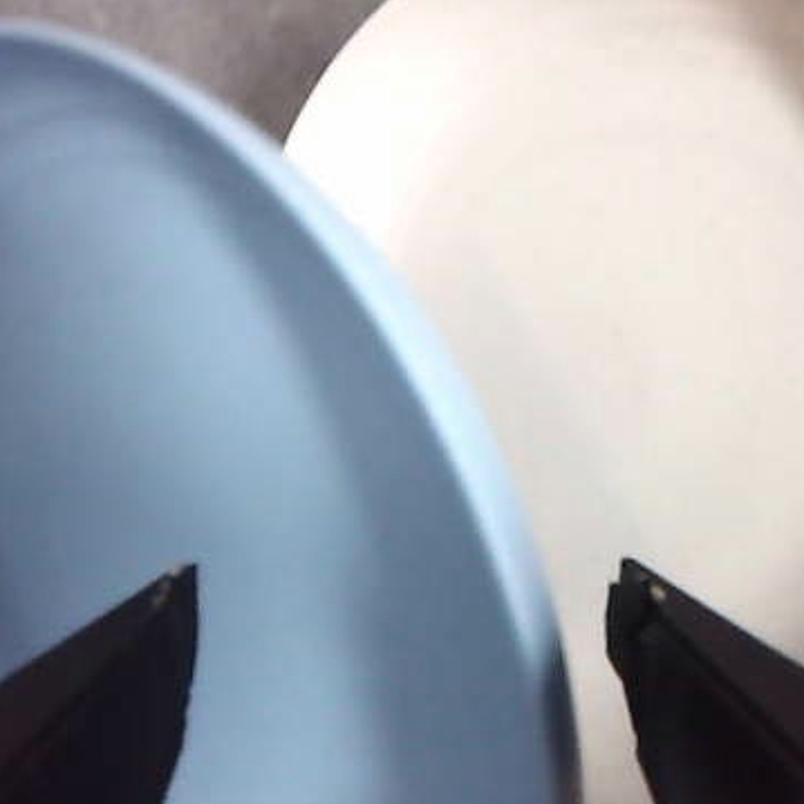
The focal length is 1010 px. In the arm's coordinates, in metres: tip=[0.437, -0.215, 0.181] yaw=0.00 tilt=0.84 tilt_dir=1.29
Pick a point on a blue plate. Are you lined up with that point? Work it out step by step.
Blue plate: pixel (83, 346)
Spot straight below the gripper: (347, 643)
Error right in the picture: about -0.047 m
Error up in the picture: about 0.057 m
Picture right, in the arm's axes = (cos(yaw), sin(yaw)) = (cos(0.00), sin(0.00)) = (1.000, 0.000)
Picture up, in the arm's axes = (-sin(yaw), cos(yaw)) = (0.000, 1.000)
Move = error right * picture right + error up * picture up = -0.047 * (1.000, 0.000) + 0.057 * (0.000, 1.000) = (-0.047, 0.057) m
New position = tip + move = (0.437, -0.215) + (-0.047, 0.057) = (0.390, -0.158) m
Length of the move = sqrt((-0.047)^2 + 0.057^2) = 0.074 m
Lined up (within 0.02 m)? 0.074 >= 0.02, so no
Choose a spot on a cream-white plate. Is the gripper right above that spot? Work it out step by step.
Cream-white plate: pixel (744, 238)
Spot straight below the gripper: (347, 643)
Error right in the picture: about 0.087 m
Error up in the picture: about 0.092 m
Picture right, in the arm's axes = (cos(yaw), sin(yaw)) = (cos(0.00), sin(0.00)) = (1.000, 0.000)
Picture up, in the arm's axes = (-sin(yaw), cos(yaw)) = (0.000, 1.000)
Move = error right * picture right + error up * picture up = 0.087 * (1.000, 0.000) + 0.092 * (0.000, 1.000) = (0.087, 0.092) m
New position = tip + move = (0.437, -0.215) + (0.087, 0.092) = (0.524, -0.123) m
Length of the move = sqrt(0.087^2 + 0.092^2) = 0.127 m
Lined up (within 0.02 m)? 0.127 >= 0.02, so no
